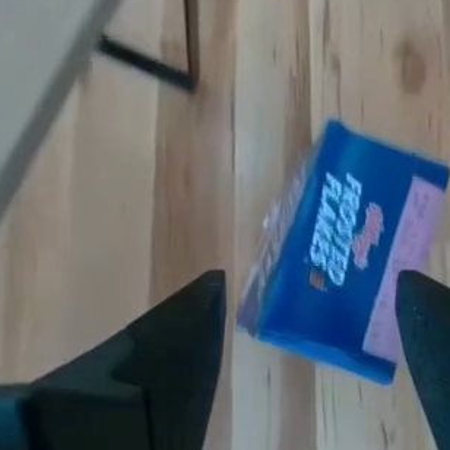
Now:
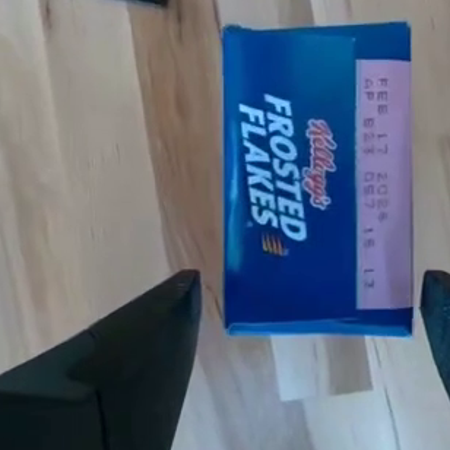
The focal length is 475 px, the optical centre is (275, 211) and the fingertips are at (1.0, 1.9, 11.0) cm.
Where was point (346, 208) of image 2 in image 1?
[376, 274]
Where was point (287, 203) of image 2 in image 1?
[337, 254]
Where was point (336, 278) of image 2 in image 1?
[353, 321]
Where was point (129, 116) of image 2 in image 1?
[141, 176]
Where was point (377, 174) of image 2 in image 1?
[402, 261]
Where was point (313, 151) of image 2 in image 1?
[367, 225]
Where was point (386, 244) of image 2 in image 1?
[394, 310]
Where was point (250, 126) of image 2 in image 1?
[329, 190]
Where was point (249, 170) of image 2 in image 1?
[318, 219]
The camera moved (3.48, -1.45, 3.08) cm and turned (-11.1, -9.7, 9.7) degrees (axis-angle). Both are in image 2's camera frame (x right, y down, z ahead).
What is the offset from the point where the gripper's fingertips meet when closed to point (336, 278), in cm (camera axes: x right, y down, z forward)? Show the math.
Match in image 1: (353, 321)
Lens distortion: small
Corrected for the turn = (353, 321) rotated by (11.1, 9.7, -9.7) degrees = (446, 208)
Disparity in x = 446 - 336 = 110 px
Pixels from centre = 446 - 275 = 171 px
Depth = (focal length * move right - pixels from centre * move ahead) / disparity = (475 * 3.48 - 171 * 3.08) / 110 = (1653 - 526.68) / 110 = 1126.32 / 110 = 10.2 cm
Right of the camera = (x - centre x) * depth / focal length = (336 - 275) * 10.2 / 475 = 1.3 cm
Down from the camera = (y - centre y) * depth / focal length = (278 - 211) * 10.2 / 475 = 1.4 cm
From the fingertips = (right, down, depth) - fingertips = (1.3, 1.4, 10.2) - (1.0, 1.9, 11.0) = (0.3, -0.5, -0.8) cm
Between the fingers? yes
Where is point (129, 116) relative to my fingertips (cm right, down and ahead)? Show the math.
Match in image 1: (141, 176)
Lens distortion: small
Corrected for the turn = (141, 176) rotated by (11.1, 9.7, -9.7) degrees = (210, 101)
Disparity in x = 210 - 129 = 81 px
Pixels from centre = 210 - 275 = -65 px
Depth = (focal length * move right - pixels from centre * move ahead) / disparity = (475 * 3.48 - (-65) * 3.08) / 81 = (1653 - (-200.2)) / 81 = 1853.2 / 81 = 22.9 cm
Right of the camera = (x - centre x) * depth / focal length = (129 - 275) * 22.9 / 475 = -7.0 cm
Down from the camera = (y - centre y) * depth / focal length = (116 - 211) * 22.9 / 475 = -4.6 cm
From the fingertips = (right, down, depth) - fingertips = (-7.0, -4.6, 22.9) - (1.0, 1.9, 11.0) = (-8.0, -6.5, 11.9) cm
Between the fingers? no
